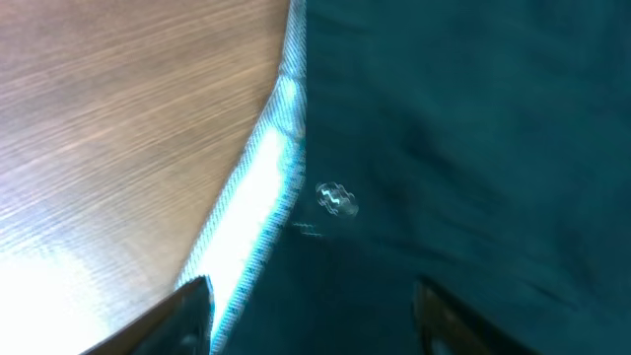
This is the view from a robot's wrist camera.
Query: How far back from the lens is point <562, 93>?
Result: From the lens, point <562, 93> is about 23cm away.
Query: Say the depth of point <247, 216>.
Result: Looking through the camera, point <247, 216> is about 16cm away.
Query: distance camera point <19, 269>
Result: Point <19, 269> appears at a camera distance of 14cm.
Query: Point <562, 93> from point <113, 144>, distance?
Result: The actual distance between point <562, 93> and point <113, 144> is close to 29cm.
